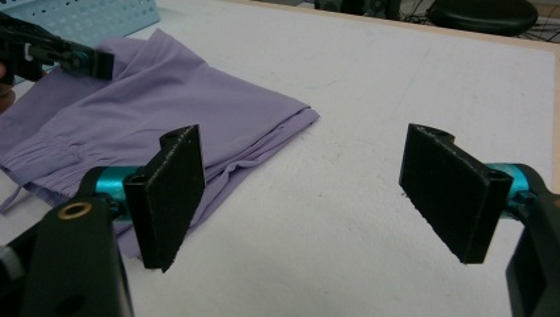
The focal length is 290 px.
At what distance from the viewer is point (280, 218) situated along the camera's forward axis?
20.1 cm

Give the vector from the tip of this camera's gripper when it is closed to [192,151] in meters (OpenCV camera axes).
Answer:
(-0.040, -0.009, -0.009)

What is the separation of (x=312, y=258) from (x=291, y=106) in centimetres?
14.6

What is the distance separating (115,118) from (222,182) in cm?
14.8

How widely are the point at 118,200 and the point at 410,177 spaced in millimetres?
97

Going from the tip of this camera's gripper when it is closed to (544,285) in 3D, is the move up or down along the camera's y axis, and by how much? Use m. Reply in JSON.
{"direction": "down", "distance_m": 0.019}

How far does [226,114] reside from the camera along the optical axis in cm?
27.9

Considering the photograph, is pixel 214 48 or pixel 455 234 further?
pixel 214 48

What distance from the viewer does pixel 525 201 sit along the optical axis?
73 mm

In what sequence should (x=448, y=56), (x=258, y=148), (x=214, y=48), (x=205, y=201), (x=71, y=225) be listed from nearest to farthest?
(x=71, y=225) < (x=205, y=201) < (x=258, y=148) < (x=448, y=56) < (x=214, y=48)

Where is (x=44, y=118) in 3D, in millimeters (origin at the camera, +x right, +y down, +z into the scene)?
(-230, -39, 279)

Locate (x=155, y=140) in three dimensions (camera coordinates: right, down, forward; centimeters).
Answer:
(-11.3, -1.6, 26.0)

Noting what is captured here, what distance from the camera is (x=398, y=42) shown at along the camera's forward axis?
1.232 feet

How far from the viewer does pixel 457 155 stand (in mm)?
82

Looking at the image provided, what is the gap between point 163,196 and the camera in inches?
3.12

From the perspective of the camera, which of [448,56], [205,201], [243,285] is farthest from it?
[448,56]

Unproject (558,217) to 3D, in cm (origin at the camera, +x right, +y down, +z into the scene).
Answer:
(6.2, 1.3, 6.3)

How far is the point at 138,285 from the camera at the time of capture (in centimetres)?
17.5

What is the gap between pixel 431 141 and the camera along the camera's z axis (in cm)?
9.3

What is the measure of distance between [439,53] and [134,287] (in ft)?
1.28

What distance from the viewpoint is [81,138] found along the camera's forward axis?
0.27m

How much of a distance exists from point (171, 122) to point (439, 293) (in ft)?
0.82

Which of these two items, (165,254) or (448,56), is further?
(448,56)

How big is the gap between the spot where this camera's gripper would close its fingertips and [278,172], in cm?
11.9

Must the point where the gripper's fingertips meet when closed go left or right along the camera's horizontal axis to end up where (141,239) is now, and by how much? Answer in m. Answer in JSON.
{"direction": "left", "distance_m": 0.045}

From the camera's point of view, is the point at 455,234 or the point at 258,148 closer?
the point at 455,234

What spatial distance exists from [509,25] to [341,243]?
3.426ft
